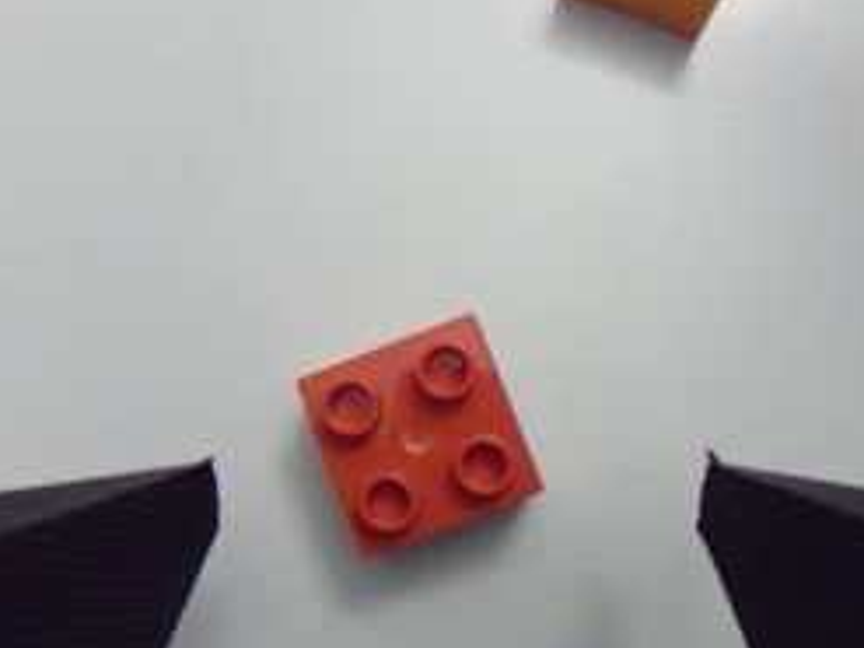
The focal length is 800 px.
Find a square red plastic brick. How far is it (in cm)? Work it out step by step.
Position in the image: (414, 429)
Edge pixels: (326, 472), (509, 402)
Size in the image = √((509 − 326)² + (472 − 402)²) = 196 px
Physical size ≈ 3.1 cm
Depth = focal length × physical size ÷ size in the image = 800 × 3.1 ÷ 196 = 12.7 cm
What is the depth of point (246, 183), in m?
0.152
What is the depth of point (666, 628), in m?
0.134
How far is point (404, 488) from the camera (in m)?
0.120
